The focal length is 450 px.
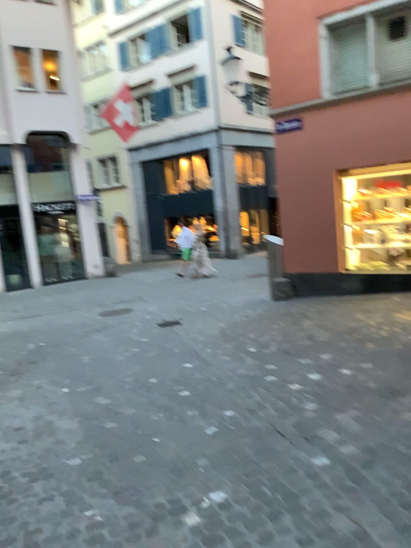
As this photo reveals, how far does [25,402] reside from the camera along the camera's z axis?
436 centimetres

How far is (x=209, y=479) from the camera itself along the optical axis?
8.76 ft

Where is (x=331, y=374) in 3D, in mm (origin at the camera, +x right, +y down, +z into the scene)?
(1214, 1018, 4336)

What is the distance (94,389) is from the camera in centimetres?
455

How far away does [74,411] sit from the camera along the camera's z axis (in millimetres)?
4008

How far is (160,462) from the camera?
2945mm

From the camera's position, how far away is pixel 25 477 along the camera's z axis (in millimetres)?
2900

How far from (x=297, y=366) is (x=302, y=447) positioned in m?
1.79

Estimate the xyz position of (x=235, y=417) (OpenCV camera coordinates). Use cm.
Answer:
(24, 118, 358)

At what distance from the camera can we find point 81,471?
2916mm

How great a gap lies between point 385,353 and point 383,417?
1.63 m

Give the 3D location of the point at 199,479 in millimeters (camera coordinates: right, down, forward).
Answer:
(-32, 1250, 2684)

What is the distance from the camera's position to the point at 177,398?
412cm

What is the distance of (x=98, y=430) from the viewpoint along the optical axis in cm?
355

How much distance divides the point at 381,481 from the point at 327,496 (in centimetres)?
33
